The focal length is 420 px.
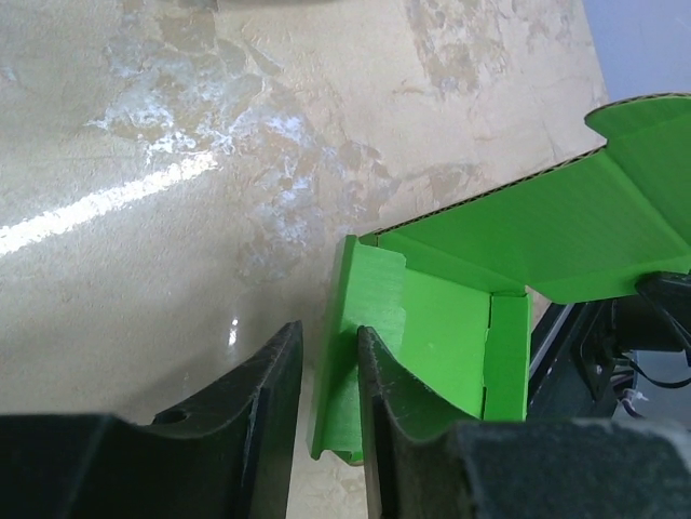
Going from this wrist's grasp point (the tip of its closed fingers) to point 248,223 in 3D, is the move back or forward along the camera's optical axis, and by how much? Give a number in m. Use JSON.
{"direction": "forward", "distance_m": 0.059}

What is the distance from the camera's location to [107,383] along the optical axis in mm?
162

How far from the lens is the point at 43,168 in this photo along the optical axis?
15.5 centimetres

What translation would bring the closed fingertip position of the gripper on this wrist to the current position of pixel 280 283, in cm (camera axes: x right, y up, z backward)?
(-2.9, 1.4, -6.8)

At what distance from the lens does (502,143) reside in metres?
0.375

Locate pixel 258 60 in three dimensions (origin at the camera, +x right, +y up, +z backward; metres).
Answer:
(-0.049, 0.106, -0.219)

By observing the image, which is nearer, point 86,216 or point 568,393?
point 86,216

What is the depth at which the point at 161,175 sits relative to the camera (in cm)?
18.2

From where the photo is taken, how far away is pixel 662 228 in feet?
0.522

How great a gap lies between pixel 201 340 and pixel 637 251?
0.195 meters

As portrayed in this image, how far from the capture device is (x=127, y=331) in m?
0.168

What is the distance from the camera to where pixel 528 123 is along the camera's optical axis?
1.354ft

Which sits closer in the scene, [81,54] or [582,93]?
[81,54]

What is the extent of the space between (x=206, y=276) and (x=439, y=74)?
0.242m

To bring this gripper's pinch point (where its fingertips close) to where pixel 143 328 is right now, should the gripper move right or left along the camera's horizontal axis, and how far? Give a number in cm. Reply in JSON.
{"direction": "left", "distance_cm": 7.8}

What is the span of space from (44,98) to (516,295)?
24.5 cm

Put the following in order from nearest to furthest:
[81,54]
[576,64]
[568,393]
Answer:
[81,54] → [568,393] → [576,64]

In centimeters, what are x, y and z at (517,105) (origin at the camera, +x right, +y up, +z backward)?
(15.8, 15.1, -40.1)

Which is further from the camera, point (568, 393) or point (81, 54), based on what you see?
point (568, 393)

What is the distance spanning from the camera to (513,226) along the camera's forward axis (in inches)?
6.47

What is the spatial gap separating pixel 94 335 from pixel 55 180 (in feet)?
0.199

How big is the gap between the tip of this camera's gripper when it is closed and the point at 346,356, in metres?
0.010

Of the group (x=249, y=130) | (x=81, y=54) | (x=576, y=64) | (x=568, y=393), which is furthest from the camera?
(x=576, y=64)

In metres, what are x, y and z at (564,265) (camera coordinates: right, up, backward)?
(0.102, -0.001, -0.201)

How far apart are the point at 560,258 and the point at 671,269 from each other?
53mm

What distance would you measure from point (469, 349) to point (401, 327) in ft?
0.330

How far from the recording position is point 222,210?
0.199 m
